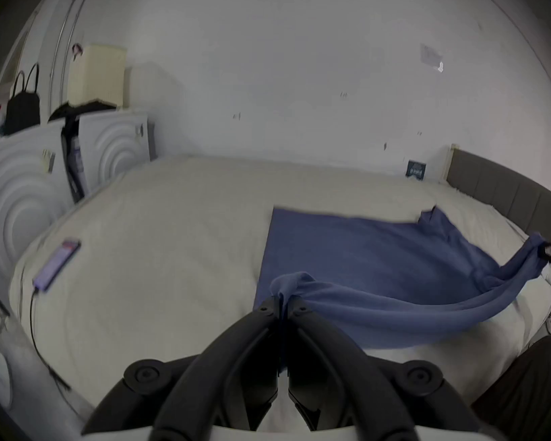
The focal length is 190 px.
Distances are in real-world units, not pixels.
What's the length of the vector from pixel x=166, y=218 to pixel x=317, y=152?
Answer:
approximately 100.6 cm
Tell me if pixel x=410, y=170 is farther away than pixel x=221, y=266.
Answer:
yes
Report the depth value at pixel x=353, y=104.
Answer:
approximately 98.2 cm
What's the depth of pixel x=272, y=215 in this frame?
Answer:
approximately 46.6 cm
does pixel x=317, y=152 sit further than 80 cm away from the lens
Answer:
yes
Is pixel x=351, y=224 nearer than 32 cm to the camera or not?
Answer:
no
